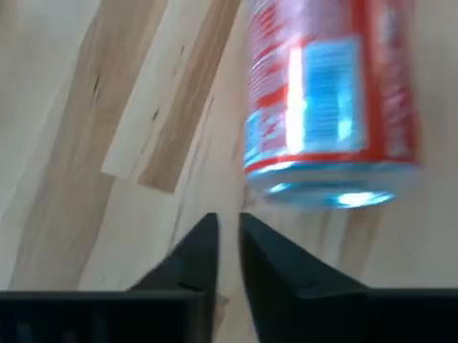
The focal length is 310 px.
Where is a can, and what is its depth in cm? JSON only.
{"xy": [334, 147], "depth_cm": 9.8}
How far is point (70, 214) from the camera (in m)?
0.17
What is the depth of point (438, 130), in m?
0.16
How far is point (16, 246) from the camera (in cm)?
16.7
